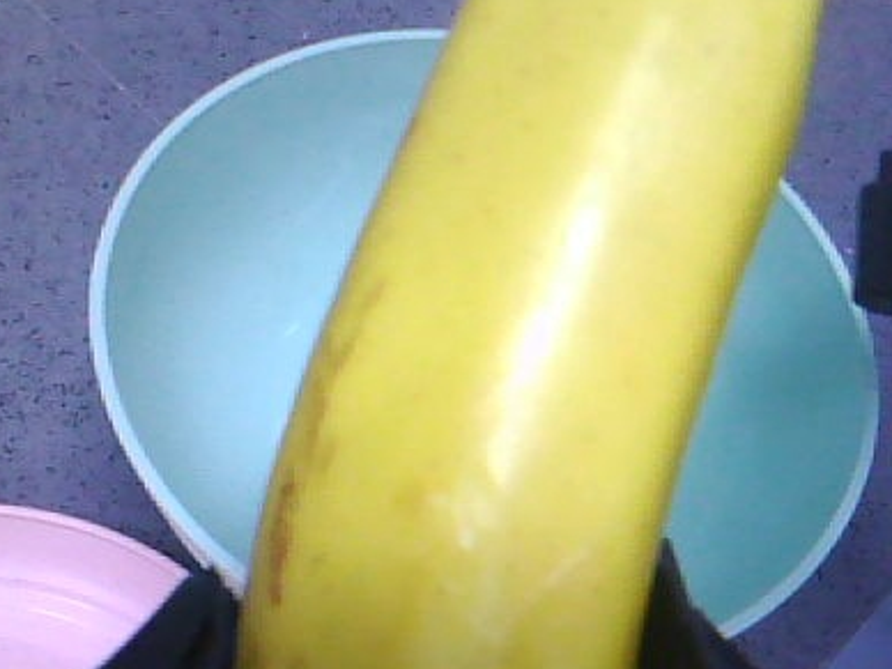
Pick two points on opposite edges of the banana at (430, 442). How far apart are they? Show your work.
Real size ≈ 3.6 cm
Edge pixels: (294, 411), (668, 498)
Size in the image = √((668 − 294)² + (498 − 411)²) = 384 px
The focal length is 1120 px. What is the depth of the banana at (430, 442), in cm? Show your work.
Distance from the camera = focal length × real size ÷ size in the image = 1120 × 3.6 ÷ 384 = 10.5 cm
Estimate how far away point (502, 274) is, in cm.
10.1
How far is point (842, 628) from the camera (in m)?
0.359
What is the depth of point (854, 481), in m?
0.268
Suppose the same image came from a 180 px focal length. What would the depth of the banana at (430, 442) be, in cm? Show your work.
Distance from the camera = focal length × real size ÷ size in the image = 180 × 3.6 ÷ 384 = 1.7 cm
